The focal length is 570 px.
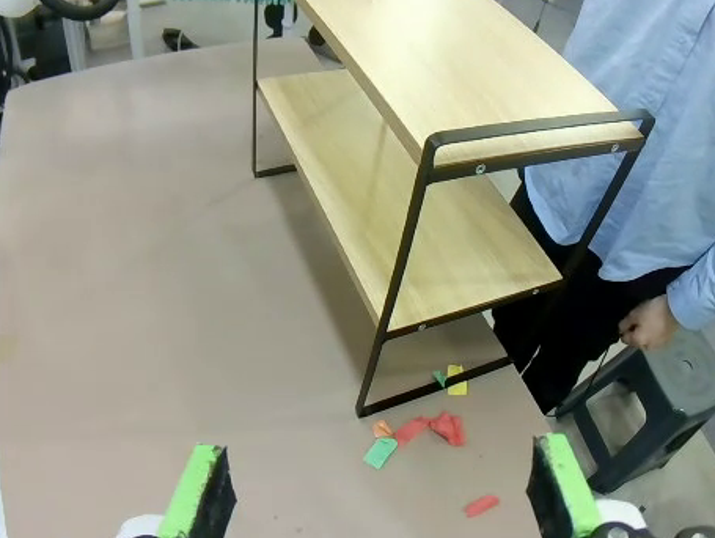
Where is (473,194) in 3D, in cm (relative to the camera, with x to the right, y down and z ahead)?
(12.6, -8.1, 60.3)

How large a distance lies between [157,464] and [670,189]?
2.247 feet

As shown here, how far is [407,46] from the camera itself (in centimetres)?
43.2

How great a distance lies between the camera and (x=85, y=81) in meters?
0.93

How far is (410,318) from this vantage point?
484mm

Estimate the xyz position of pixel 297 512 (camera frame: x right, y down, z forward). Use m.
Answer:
(-0.058, 0.237, 0.518)

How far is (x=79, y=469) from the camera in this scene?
1.669 ft

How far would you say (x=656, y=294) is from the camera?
0.81 metres

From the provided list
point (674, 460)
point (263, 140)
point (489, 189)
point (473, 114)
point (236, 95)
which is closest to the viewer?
point (473, 114)

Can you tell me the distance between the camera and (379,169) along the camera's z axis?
1.993 feet

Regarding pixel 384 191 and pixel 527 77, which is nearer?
pixel 527 77

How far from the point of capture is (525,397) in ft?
2.07

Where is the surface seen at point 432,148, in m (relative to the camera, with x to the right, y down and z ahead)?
(0.045, -0.071, 0.329)

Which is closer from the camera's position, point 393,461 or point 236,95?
point 393,461

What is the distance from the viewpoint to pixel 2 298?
625mm

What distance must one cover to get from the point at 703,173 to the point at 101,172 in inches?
32.95

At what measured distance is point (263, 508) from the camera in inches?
20.29

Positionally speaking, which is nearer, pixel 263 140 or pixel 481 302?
pixel 481 302

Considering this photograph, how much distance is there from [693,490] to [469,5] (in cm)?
159.0

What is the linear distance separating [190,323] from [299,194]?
0.26 m

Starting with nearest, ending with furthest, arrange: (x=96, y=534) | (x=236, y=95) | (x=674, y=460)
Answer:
(x=96, y=534), (x=236, y=95), (x=674, y=460)

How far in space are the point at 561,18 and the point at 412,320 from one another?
12.475ft

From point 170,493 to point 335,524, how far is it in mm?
167
